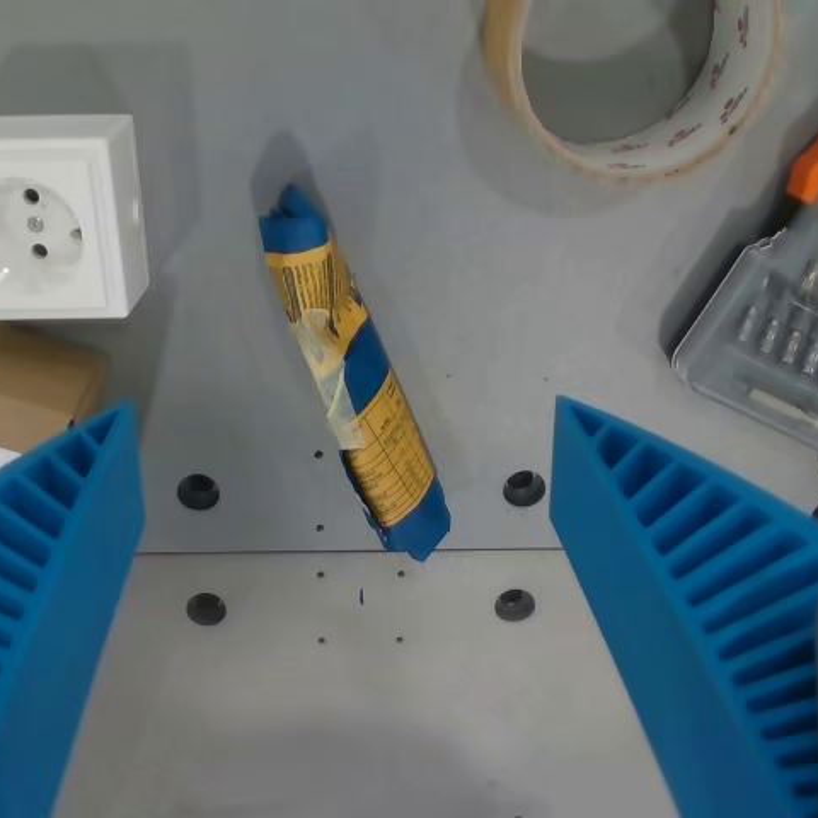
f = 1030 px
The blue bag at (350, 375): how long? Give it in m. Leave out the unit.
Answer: 0.151
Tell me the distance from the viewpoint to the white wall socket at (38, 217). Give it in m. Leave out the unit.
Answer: 0.359
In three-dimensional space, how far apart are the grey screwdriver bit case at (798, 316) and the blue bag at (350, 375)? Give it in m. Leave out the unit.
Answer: 0.170
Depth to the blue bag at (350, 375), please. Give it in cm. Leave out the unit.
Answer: 38.2
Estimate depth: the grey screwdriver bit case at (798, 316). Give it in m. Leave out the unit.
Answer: 0.391
